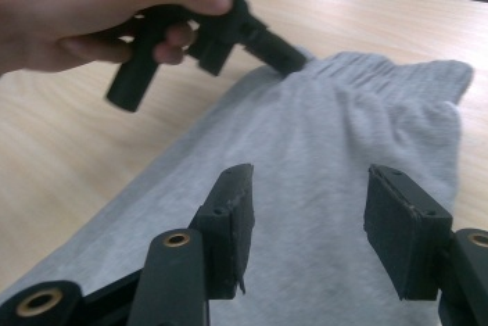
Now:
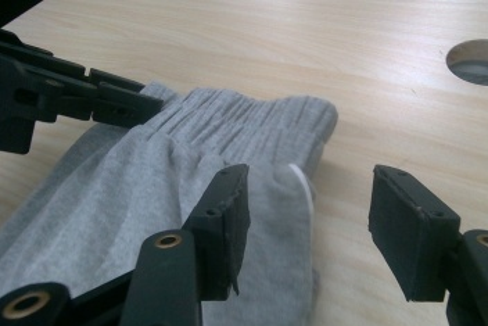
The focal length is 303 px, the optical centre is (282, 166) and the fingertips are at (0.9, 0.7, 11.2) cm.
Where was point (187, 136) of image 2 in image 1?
[347, 81]
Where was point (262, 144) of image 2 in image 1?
[414, 90]
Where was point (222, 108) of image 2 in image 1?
[373, 65]
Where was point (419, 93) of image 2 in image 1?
out of view
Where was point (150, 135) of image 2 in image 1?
[314, 77]
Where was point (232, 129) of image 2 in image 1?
[381, 81]
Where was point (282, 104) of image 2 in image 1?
[429, 65]
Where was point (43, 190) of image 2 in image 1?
[213, 113]
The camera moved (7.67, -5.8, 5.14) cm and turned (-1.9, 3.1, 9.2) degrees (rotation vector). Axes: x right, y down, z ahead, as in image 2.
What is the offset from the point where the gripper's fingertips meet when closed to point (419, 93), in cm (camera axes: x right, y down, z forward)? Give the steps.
Same point in image 1: out of view, so can't triangulate
Depth: about 20.4 cm
Right of the camera = (x - centre x) * depth / focal length = (419 - 282) * 20.4 / 303 = 9.2 cm
Down from the camera = (y - centre y) * depth / focal length = (93 - 166) * 20.4 / 303 = -4.9 cm
Offset = (right, down, depth) - fingertips = (9.2, -4.9, 20.4) - (0.9, 0.7, 11.2) = (8.3, -5.6, 9.2) cm
Is that point where the fingertips would close? no
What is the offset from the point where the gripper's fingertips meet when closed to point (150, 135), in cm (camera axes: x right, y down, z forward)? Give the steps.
Same point in image 1: (314, 77)
Lens distortion: small
With the camera's turn undone = (314, 77) rotated by (1.9, -3.1, -9.2) degrees = (282, 64)
Shift in x = 282 - 150 = 132 px
Pixels from centre = 282 - 282 = 0 px
Depth = (focal length * move right - pixels from centre * move ahead) / shift = (303 * 7.67 - 0 * 5.14) / 132 = (2324.01 - 0) / 132 = 2324.01 / 132 = 17.6 cm
Right of the camera = (x - centre x) * depth / focal length = (150 - 282) * 17.6 / 303 = -7.7 cm
Down from the camera = (y - centre y) * depth / focal length = (135 - 166) * 17.6 / 303 = -1.8 cm
Offset = (right, down, depth) - fingertips = (-7.7, -1.8, 17.6) - (0.9, 0.7, 11.2) = (-8.6, -2.5, 6.4) cm
Is that point where the fingertips would close? no
